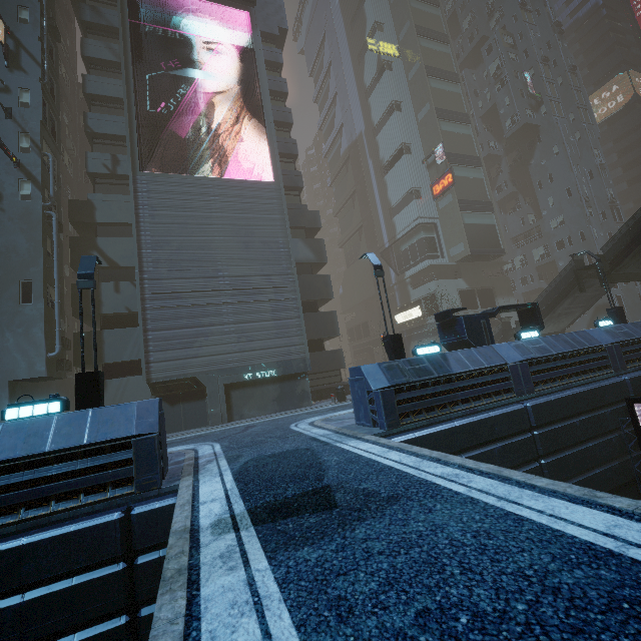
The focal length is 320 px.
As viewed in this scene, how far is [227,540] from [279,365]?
15.4 m

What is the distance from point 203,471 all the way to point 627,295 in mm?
54197

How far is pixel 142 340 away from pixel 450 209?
113 ft

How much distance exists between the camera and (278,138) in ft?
86.9

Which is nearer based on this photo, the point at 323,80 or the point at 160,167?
the point at 160,167

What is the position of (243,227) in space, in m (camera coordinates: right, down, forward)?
(-4.93, -5.96, 20.61)

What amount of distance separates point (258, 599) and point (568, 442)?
12.7 metres

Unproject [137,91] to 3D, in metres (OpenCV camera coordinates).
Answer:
(-19.37, -24.26, 33.97)

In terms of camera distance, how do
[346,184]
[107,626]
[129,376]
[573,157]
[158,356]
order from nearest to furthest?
[107,626], [158,356], [129,376], [573,157], [346,184]

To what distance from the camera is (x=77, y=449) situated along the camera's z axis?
22.8ft

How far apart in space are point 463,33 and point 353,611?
72172 millimetres

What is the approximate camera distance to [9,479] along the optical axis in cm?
641

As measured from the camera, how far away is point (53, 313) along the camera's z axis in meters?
18.4

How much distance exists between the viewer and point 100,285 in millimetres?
19734

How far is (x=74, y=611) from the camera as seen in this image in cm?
600

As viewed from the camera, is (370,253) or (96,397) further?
(370,253)

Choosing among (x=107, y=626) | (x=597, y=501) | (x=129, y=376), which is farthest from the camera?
(x=129, y=376)

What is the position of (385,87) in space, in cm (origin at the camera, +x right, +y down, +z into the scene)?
(831, -2995, 4122)

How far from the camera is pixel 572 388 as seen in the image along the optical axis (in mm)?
12625

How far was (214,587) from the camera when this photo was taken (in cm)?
330

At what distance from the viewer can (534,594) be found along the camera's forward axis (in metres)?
2.53

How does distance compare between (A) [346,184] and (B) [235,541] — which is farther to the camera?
(A) [346,184]

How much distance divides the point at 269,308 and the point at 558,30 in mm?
62742
